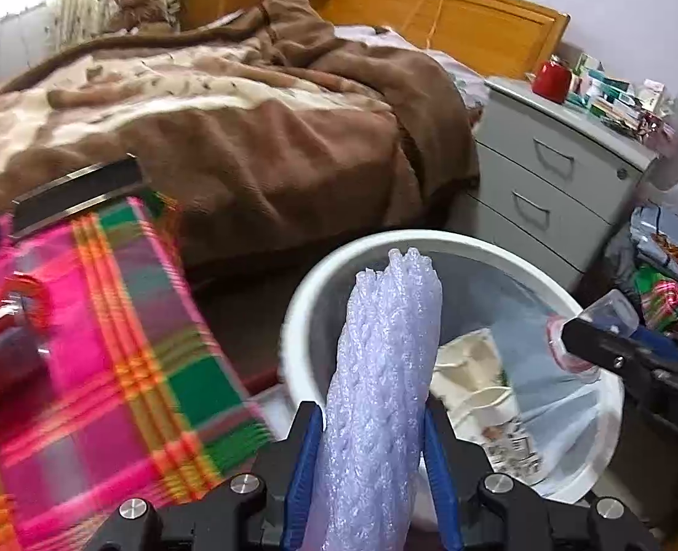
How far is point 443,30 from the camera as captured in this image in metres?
1.085

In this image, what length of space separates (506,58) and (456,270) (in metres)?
1.004

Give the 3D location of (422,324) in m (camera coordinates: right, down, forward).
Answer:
(0.026, 0.015, 0.114)

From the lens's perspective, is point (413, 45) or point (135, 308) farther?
point (413, 45)

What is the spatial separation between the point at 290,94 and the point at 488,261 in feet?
1.917

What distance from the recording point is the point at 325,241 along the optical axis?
717 millimetres

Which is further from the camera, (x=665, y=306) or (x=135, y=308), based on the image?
(x=665, y=306)

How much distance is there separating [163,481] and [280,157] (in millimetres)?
551

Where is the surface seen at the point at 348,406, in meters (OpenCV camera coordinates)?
(0.002, 0.035, 0.097)

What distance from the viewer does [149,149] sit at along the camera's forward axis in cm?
51.3

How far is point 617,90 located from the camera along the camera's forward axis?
0.629 metres

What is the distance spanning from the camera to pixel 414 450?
93 millimetres

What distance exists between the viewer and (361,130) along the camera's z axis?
69.7 cm

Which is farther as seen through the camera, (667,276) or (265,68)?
(265,68)

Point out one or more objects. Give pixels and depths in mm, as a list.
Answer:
- brown blanket (231, 128): 590 mm
- white trash bin (317, 301): 248 mm

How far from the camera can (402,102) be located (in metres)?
0.716

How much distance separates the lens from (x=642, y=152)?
544 millimetres

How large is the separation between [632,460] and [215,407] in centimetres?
92.2
